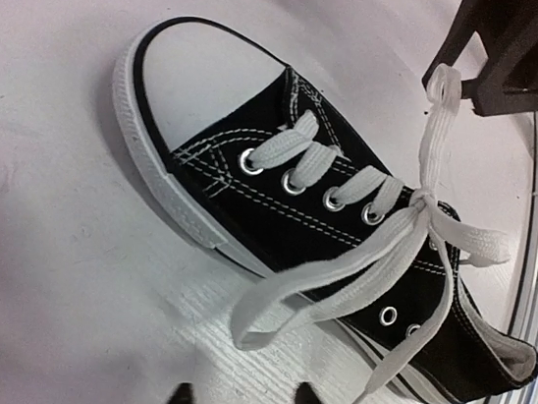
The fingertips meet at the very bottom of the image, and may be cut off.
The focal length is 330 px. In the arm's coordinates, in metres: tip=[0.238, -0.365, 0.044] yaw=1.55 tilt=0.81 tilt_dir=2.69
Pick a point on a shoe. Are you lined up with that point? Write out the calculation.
Shoe: pixel (241, 147)
Where the gripper would land if it went straight down: (212, 375)
Gap right in the image ≈ -0.004 m
Gap up in the image ≈ 0.080 m
Image right, in the arm's axes = (cos(yaw), sin(yaw)) = (cos(1.55), sin(1.55)) = (0.021, 1.000)
Image up, in the arm's axes = (-sin(yaw), cos(yaw)) = (-1.000, 0.021)
Move = gap right * image right + gap up * image up = -0.004 * (0.021, 1.000) + 0.080 * (-1.000, 0.021) = (-0.080, -0.002) m
Target = tip + move = (0.238, -0.365) + (-0.080, -0.002) = (0.158, -0.367) m
Length of the move = sqrt((-0.080)^2 + (-0.002)^2) = 0.080 m
Lined up (within 0.02 m)? 0.080 >= 0.02, so no
